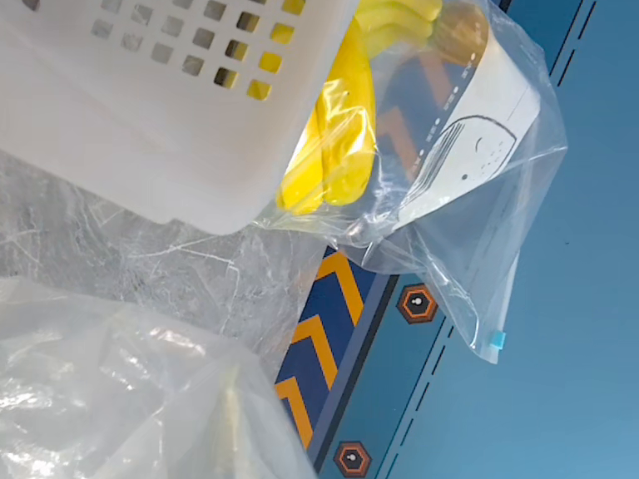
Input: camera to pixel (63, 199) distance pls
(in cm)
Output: Estimated at 26.0 cm.
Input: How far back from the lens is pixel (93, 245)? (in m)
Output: Roughly 0.290 m.
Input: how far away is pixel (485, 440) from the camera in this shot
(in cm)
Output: I'd say 65.5 cm.
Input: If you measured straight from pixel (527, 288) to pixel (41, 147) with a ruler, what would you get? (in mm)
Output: About 620 mm.
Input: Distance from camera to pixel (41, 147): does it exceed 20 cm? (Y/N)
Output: N
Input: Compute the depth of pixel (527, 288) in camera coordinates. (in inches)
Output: I'd estimate 26.1 in.
